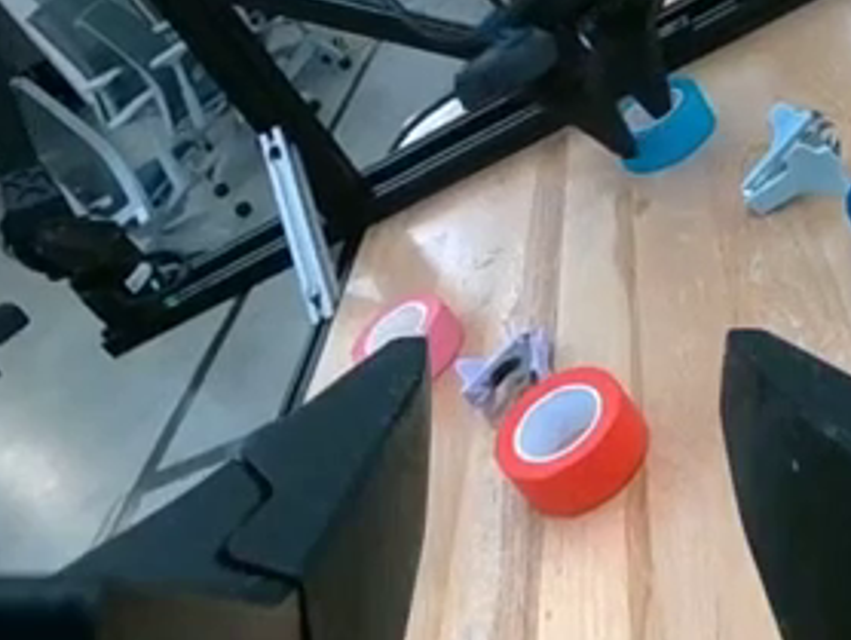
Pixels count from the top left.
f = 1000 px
Operator: Is the measured width of the red roll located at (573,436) below 10 centimetres?
A: Yes
B: No
Robot: A: Yes
Operator: select left or right: which way must the red roll move to be horizontally centred in the image?
A: right
B: left
Robot: B: left
